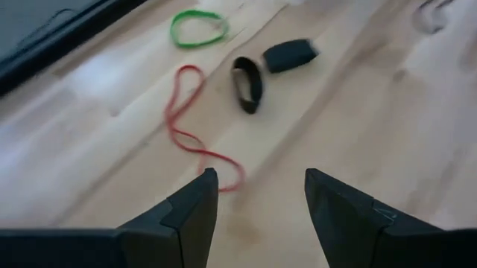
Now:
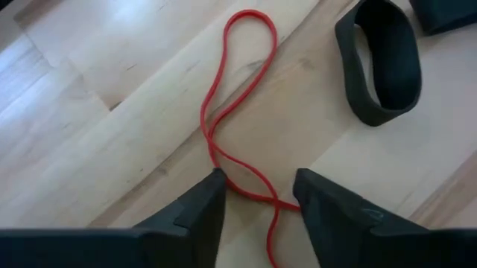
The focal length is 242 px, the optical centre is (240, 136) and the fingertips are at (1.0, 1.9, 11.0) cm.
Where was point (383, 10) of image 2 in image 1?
[249, 64]
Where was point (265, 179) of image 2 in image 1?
[199, 141]
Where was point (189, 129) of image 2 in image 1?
[158, 122]
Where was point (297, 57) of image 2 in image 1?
[213, 86]
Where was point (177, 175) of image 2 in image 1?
[154, 145]
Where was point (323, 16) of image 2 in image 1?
[226, 66]
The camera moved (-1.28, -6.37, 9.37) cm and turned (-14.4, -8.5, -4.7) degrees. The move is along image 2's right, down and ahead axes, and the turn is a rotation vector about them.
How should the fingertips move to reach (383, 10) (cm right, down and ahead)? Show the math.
Match in image 1: (249, 64)
Lens distortion: small
With the camera's turn undone = (249, 64) rotated by (14.4, 8.5, 4.7) degrees = (298, -9)
Disparity in x = 298 - 383 = -85 px
Pixels from centre = 298 - 240 = 58 px
Depth = (focal length * move right - pixels from centre * move ahead) / disparity = (242 * (-1.28) - 58 * 9.37) / (-85) = (-309.76 - 543.46) / (-85) = -853.22 / (-85) = 10.0 cm
Right of the camera = (x - centre x) * depth / focal length = (383 - 240) * 10.0 / 242 = 5.9 cm
Down from the camera = (y - centre y) * depth / focal length = (10 - 136) * 10.0 / 242 = -5.2 cm
Offset = (right, down, depth) - fingertips = (5.9, -5.2, 10.0) - (1.0, 1.9, 11.0) = (4.9, -7.1, -1.0) cm
Between the fingers? no
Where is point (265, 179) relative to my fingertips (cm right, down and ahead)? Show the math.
Match in image 1: (199, 141)
Lens distortion: small
With the camera's turn undone = (199, 141) rotated by (14.4, 8.5, 4.7) degrees = (237, 78)
Disparity in y = 78 - 179 = -101 px
Pixels from centre = 78 - 136 = -58 px
Depth = (focal length * move down - pixels from centre * move ahead) / disparity = (242 * (-6.37) - (-58) * 9.37) / (-101) = (-1541.54 - (-543.46)) / (-101) = -998.08 / (-101) = 9.9 cm
Right of the camera = (x - centre x) * depth / focal length = (265 - 240) * 9.9 / 242 = 1.0 cm
Down from the camera = (y - centre y) * depth / focal length = (179 - 136) * 9.9 / 242 = 1.8 cm
Offset = (right, down, depth) - fingertips = (1.0, 1.8, 9.9) - (1.0, 1.9, 11.0) = (0.0, -0.1, -1.1) cm
Between the fingers? yes
